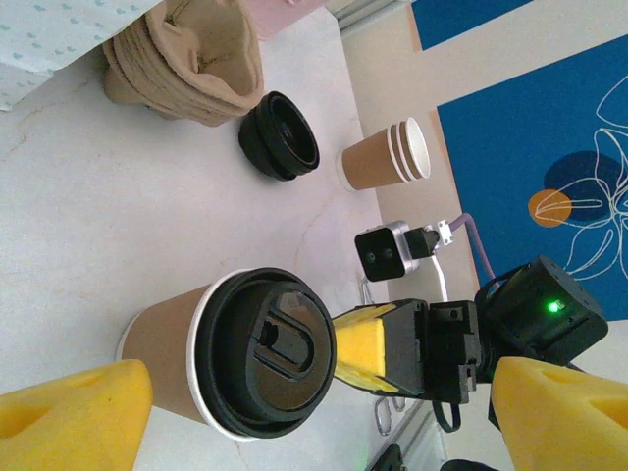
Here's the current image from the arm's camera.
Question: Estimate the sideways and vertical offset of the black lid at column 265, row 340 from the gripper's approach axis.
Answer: Shift 25 millimeters left and 53 millimeters down.

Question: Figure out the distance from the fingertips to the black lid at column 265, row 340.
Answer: The black lid at column 265, row 340 is 94 millimeters away.

